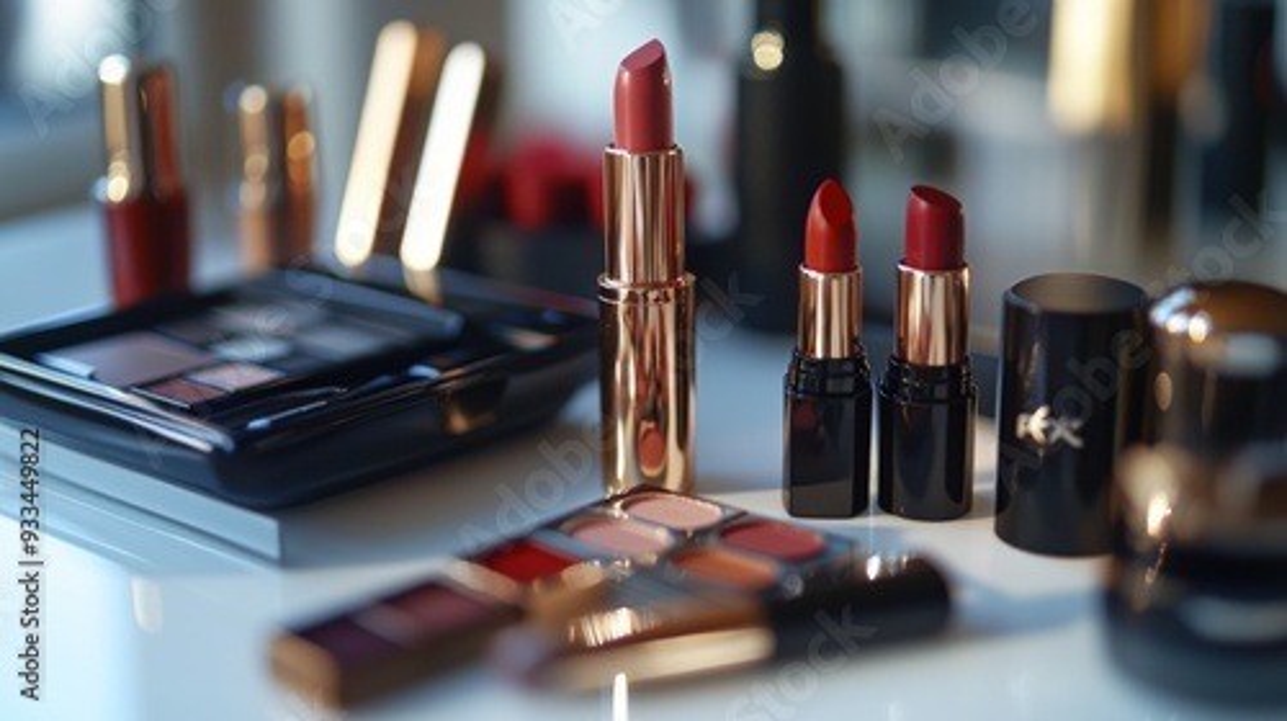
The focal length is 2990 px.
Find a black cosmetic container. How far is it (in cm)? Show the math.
Location: (1066, 408)
Opposite edges: (1048, 552), (1084, 274)
Span in the image = sqrt((1084 - 1048)**2 + (552 - 274)**2) = 280 px
Actual span ~ 5.6 cm
Distance from the camera = focal length * actual span / span in the image = 2990 * 5.6 / 280 = 59.8 cm
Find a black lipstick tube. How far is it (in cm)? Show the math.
Location: (827, 402)
Opposite edges: (824, 516), (832, 274)
Span in the image = sqrt((832 - 824)**2 + (516 - 274)**2) = 242 px
Actual span ~ 5.0 cm
Distance from the camera = focal length * actual span / span in the image = 2990 * 5.0 / 242 = 61.8 cm
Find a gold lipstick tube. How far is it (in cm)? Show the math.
Location: (647, 325)
Opposite edges: (644, 153), (652, 485)
Span in the image = sqrt((652 - 644)**2 + (485 - 153)**2) = 332 px
Actual span ~ 7.1 cm
Distance from the camera = focal length * actual span / span in the image = 2990 * 7.1 / 332 = 63.9 cm
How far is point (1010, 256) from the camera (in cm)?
72.7
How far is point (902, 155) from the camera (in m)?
0.757
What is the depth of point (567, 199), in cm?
77.7
